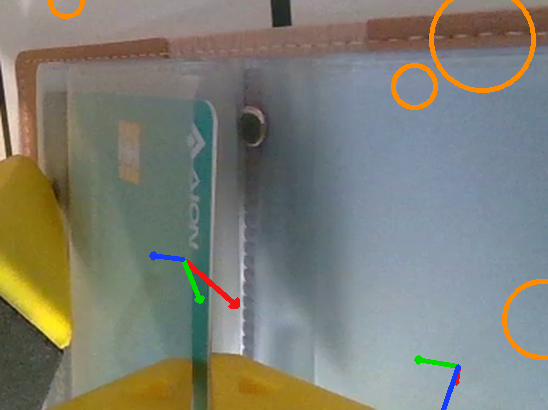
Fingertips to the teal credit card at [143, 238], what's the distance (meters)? 0.027 m
